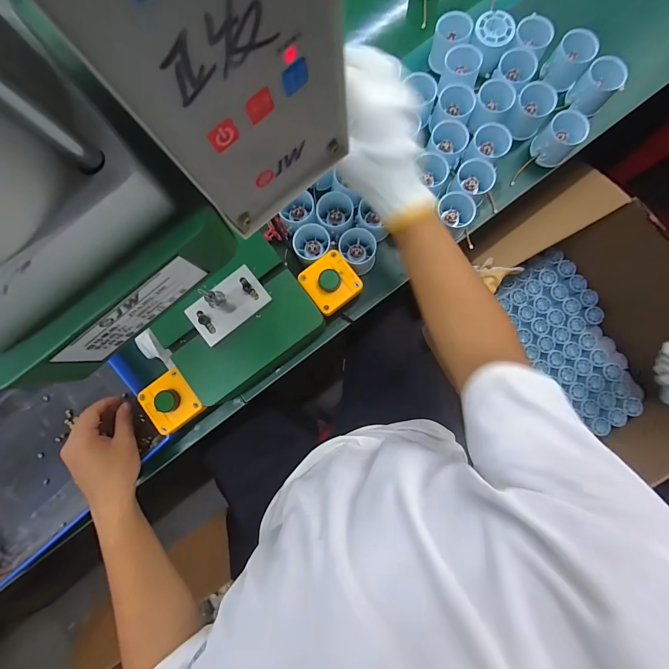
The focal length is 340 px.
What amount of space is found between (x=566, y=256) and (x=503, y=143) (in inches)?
32.61

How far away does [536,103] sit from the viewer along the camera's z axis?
48.9 cm

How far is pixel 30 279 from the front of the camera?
130 millimetres

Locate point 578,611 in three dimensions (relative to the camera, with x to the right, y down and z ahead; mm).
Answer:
(112, 127, 154)

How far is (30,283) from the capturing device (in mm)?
132

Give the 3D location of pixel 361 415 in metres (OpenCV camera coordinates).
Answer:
(0.056, 0.164, 0.681)

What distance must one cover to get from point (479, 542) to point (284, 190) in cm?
24.1

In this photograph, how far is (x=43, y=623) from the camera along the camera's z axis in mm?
1223

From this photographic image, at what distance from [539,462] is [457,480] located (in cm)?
7.2

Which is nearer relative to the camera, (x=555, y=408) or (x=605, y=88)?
(x=555, y=408)

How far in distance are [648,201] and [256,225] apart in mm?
1926

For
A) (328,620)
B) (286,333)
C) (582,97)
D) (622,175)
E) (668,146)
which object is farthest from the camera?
(622,175)

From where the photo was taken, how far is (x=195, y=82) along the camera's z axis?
0.111 meters

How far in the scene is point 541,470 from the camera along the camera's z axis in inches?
8.95

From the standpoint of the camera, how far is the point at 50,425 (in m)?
0.502

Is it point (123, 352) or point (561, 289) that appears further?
point (561, 289)

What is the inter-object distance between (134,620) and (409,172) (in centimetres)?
59.5

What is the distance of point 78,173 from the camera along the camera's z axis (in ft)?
0.406

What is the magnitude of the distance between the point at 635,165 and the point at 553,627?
1.372 m

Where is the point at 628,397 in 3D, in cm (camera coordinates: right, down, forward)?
(92.3, 19.7, 105.5)

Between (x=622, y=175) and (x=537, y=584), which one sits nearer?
(x=537, y=584)

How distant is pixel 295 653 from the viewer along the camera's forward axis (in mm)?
210

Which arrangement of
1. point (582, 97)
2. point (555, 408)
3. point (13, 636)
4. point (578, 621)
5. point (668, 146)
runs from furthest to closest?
point (13, 636) > point (668, 146) > point (582, 97) > point (555, 408) > point (578, 621)
